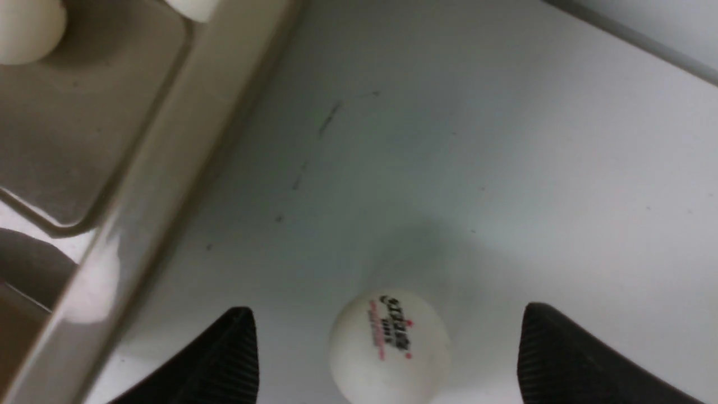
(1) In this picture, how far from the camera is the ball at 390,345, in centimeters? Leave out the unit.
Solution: 14.8
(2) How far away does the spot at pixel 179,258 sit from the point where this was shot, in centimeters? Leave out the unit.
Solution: 19.5
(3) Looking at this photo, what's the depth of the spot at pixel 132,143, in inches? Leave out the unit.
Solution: 7.7
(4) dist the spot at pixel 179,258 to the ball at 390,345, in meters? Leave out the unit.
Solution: 0.094
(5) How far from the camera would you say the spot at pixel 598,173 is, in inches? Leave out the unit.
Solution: 7.2
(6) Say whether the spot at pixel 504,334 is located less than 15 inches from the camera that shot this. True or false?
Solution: true
